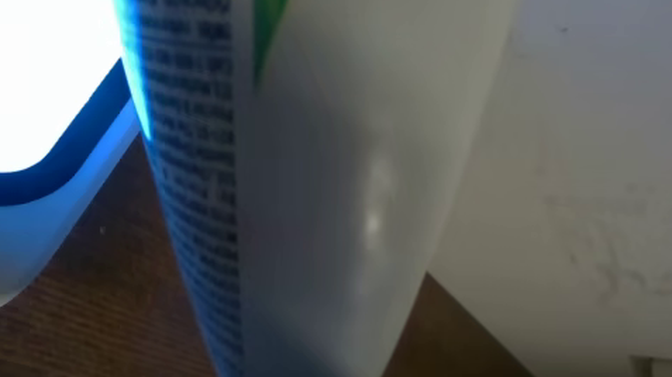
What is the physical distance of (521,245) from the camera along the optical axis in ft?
1.060

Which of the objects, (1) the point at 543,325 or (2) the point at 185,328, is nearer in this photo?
(2) the point at 185,328

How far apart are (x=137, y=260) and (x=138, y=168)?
0.128ft

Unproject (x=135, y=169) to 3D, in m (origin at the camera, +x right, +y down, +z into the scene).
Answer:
(-0.085, -0.008, 0.187)

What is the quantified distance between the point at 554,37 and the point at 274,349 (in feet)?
0.536

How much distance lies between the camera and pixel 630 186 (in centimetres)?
24.2

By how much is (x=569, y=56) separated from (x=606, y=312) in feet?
0.952

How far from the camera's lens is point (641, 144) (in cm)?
21.5

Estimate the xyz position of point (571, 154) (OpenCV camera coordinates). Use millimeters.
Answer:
(113, -17, 231)

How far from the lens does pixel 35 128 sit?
0.095 meters

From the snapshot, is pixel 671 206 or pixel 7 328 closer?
pixel 7 328

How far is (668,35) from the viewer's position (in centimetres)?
16.7

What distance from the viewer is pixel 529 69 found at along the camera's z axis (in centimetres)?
19.1

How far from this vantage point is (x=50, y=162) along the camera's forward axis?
0.096 metres

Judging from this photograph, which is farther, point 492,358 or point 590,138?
point 492,358

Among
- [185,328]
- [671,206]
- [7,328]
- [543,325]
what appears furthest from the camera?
[543,325]

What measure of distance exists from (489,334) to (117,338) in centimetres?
47.5

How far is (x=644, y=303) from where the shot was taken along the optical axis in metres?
0.358

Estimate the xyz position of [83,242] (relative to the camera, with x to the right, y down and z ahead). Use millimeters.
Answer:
(-95, 20, 164)

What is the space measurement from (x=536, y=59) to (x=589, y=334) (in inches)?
13.98

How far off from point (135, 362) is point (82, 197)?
0.101 meters

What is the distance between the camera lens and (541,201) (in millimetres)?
272

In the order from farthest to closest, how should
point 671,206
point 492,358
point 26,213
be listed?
point 492,358
point 671,206
point 26,213
